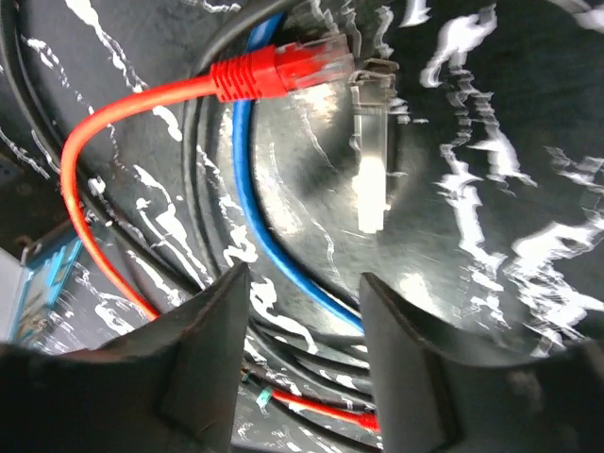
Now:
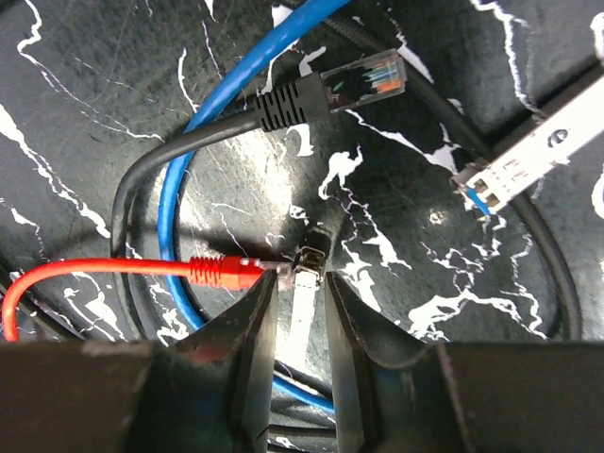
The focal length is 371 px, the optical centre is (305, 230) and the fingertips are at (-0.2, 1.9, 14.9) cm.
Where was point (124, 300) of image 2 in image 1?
[193, 212]
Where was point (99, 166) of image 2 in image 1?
[173, 50]
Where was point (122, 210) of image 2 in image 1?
[194, 102]
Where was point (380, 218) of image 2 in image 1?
[507, 114]
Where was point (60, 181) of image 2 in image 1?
[134, 72]
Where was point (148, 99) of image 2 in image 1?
out of view
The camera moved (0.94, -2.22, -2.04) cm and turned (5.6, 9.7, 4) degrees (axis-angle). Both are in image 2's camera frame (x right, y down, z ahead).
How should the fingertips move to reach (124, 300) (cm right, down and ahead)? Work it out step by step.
Match in image 1: (193, 212)
Lens distortion: small
Without the rotation = (193, 212) rotated by (-5.6, -9.7, -4) degrees = (120, 259)
Parallax in y = 259 - 300 = -41 px
Pixels from centre = 259 - 230 = 29 px
Depth = (focal length × move down - pixels from centre × move ahead) / parallax = (371 × (-2.22) - 29 × (-2.04)) / (-41) = (-823.62 - (-59.16)) / (-41) = -764.46 / (-41) = 18.6 cm
Right of the camera = (x - centre x) × depth / focal length = (124 - 305) × 18.6 / 371 = -9.1 cm
Down from the camera = (y - centre y) × depth / focal length = (300 - 230) × 18.6 / 371 = 3.5 cm
From the fingertips = (right, down, depth) - fingertips = (-9.1, 3.5, 18.6) - (-0.2, 1.9, 14.9) = (-8.9, 1.6, 3.7) cm
Is that point where the fingertips would close? no
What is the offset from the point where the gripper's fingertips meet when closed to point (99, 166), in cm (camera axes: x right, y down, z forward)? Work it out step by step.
Match in image 1: (173, 50)
Lens distortion: small
Without the rotation = (173, 50) rotated by (-5.6, -9.7, -4) degrees = (93, 93)
Parallax in y = 93 - 166 = -73 px
Pixels from centre = 93 - 230 = -137 px
Depth = (focal length × move down - pixels from centre × move ahead) / parallax = (371 × (-2.22) - (-137) × (-2.04)) / (-73) = (-823.62 - 279.48) / (-73) = -1103.1 / (-73) = 15.1 cm
Right of the camera = (x - centre x) × depth / focal length = (99 - 305) × 15.1 / 371 = -8.4 cm
Down from the camera = (y - centre y) × depth / focal length = (166 - 230) × 15.1 / 371 = -2.6 cm
From the fingertips = (right, down, depth) - fingertips = (-8.4, -2.6, 15.1) - (-0.2, 1.9, 14.9) = (-8.2, -4.5, 0.2) cm
Is that point where the fingertips would close? no
